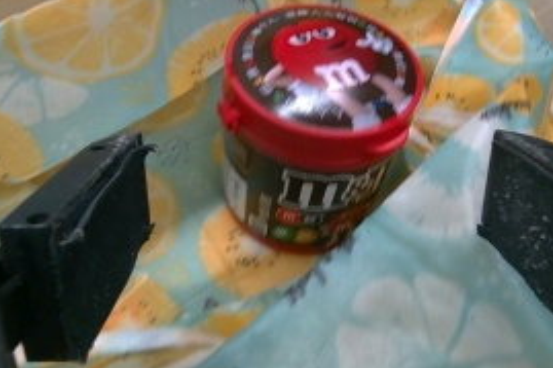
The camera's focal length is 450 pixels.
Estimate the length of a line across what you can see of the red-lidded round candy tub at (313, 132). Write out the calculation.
Actual span ≈ 8.5 cm
Opposite edges: (263, 241), (346, 11)
Apparent span = √((346 - 263)² + (241 - 11)²) = 245 px
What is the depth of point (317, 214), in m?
0.144
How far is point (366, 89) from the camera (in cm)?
12.7
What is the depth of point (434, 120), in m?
0.161
